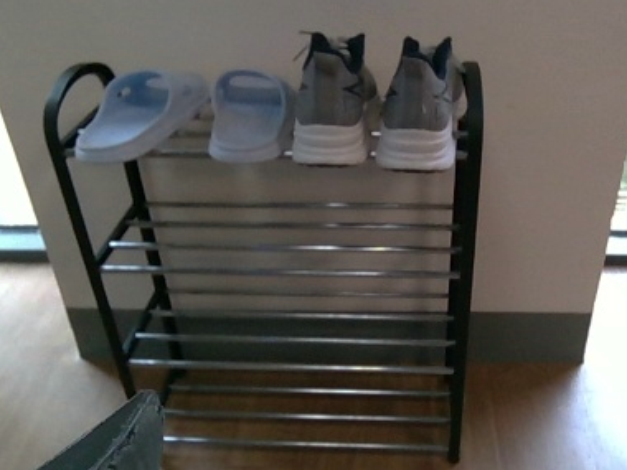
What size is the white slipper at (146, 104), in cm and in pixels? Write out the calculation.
True size: about 16.2 cm
Endpoints: (76, 157), (188, 73)
Apparent size = sqrt((188 - 76)^2 + (157 - 73)^2) = 140 px
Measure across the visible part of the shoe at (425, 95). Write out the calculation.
True size: about 14.1 cm
Endpoints: (414, 171), (432, 49)
Apparent size = sqrt((432 - 414)^2 + (171 - 49)^2) = 123 px
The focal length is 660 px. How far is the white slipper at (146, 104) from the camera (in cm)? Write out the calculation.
Depth = focal length * true size / apparent size = 660 * 16.2 / 140 = 76.4 cm
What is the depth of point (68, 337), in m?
1.32
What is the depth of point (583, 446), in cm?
105.2
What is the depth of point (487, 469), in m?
1.01
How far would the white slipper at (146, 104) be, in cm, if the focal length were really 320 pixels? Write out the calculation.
Depth = focal length * true size / apparent size = 320 * 16.2 / 140 = 37.0 cm
